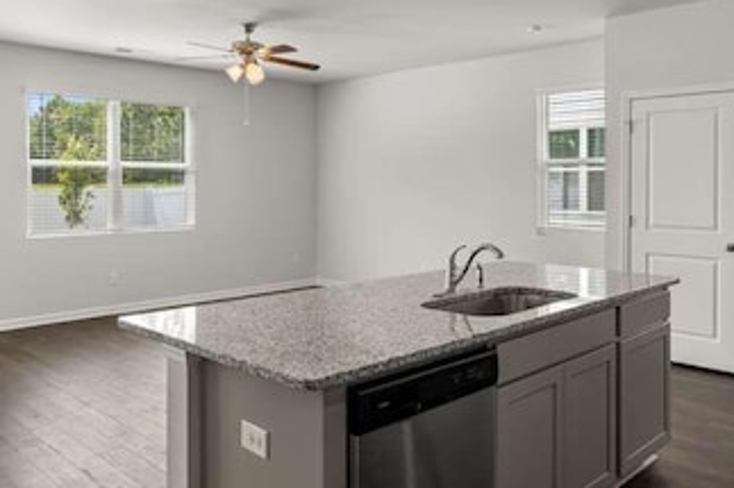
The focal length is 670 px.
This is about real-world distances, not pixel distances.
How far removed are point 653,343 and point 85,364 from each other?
4071 millimetres

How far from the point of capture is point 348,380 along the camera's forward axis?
1.74m

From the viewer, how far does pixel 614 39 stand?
16.5ft

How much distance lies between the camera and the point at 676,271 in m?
4.87

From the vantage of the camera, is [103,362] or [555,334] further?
[103,362]

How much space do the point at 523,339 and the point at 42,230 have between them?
569 cm

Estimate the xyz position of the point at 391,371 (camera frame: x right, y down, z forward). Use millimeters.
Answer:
(74, 344, 1875)

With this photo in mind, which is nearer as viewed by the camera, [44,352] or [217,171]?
[44,352]

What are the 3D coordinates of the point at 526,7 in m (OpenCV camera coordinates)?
(1.20, -1.78, 4.86)

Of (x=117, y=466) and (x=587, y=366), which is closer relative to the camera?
(x=587, y=366)

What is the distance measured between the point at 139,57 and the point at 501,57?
3720 millimetres

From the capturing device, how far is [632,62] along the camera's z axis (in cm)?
495

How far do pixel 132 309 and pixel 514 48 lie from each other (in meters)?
4.84

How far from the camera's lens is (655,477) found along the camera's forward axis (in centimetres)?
319

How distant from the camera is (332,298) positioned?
276 cm

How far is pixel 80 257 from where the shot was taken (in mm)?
6893

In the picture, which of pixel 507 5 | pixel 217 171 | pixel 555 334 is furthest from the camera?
pixel 217 171

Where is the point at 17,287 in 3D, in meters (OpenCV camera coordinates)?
(-3.26, 0.38, 6.51)

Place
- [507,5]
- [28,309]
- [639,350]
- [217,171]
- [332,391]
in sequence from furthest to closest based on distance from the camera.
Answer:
[217,171]
[28,309]
[507,5]
[639,350]
[332,391]

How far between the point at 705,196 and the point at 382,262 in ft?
13.7

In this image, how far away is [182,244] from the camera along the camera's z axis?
7665 millimetres

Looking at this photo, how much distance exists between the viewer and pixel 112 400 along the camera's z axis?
14.4 feet

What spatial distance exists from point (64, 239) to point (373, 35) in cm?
364
